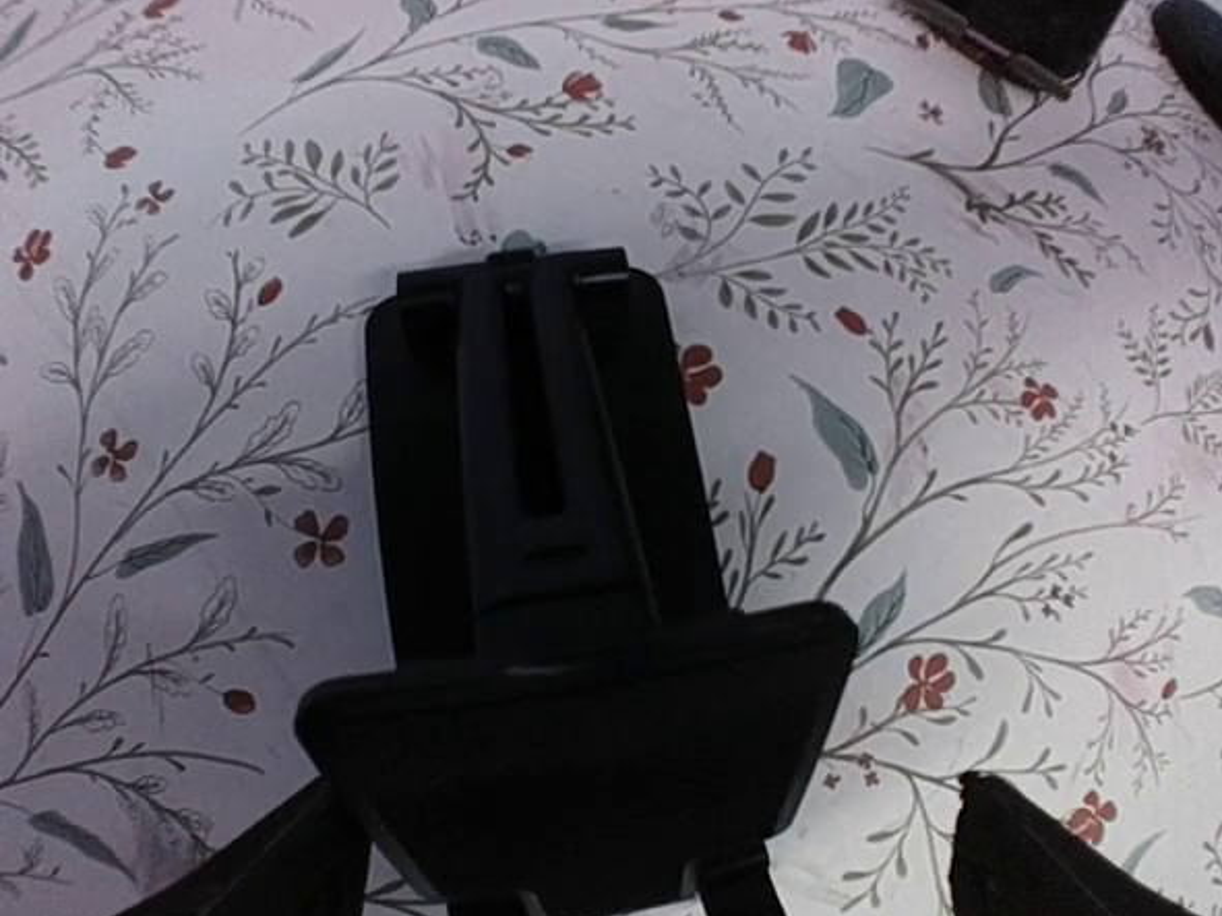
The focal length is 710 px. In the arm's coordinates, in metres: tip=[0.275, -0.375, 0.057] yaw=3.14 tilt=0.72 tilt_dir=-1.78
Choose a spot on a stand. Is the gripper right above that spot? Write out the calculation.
Stand: pixel (1192, 27)
Spot straight below the gripper: (655, 821)
Error right in the image ≈ 0.293 m
Error up in the image ≈ 0.312 m
Image right, in the arm's axes = (cos(yaw), sin(yaw)) = (cos(3.14), sin(3.14)) = (-1.000, 0.002)
Image up, in the arm's axes = (-sin(yaw), cos(yaw)) = (-0.002, -1.000)
Move = error right · image right + error up · image up = 0.293 · (-1.000, 0.002) + 0.312 · (-0.002, -1.000) = (-0.294, -0.311) m
Goal = tip + move = (0.275, -0.375) + (-0.294, -0.311) = (-0.019, -0.686) m
Length of the move = √((-0.294)² + (-0.311)²) = 0.428 m
Lined up (within 0.02 m)? 0.428 ≥ 0.02, so no
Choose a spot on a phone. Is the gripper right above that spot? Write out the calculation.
Phone: pixel (1030, 32)
Spot straight below the gripper: (655, 821)
Error right in the image ≈ 0.135 m
Error up in the image ≈ 0.219 m
Image right, in the arm's axes = (cos(yaw), sin(yaw)) = (cos(3.14), sin(3.14)) = (-1.000, 0.002)
Image up, in the arm's axes = (-sin(yaw), cos(yaw)) = (-0.002, -1.000)
Move = error right · image right + error up · image up = 0.135 · (-1.000, 0.002) + 0.219 · (-0.002, -1.000) = (-0.135, -0.219) m
Goal = tip + move = (0.275, -0.375) + (-0.135, -0.219) = (0.140, -0.594) m
Length of the move = √((-0.135)² + (-0.219)²) = 0.257 m
Lined up (within 0.02 m)? 0.257 ≥ 0.02, so no
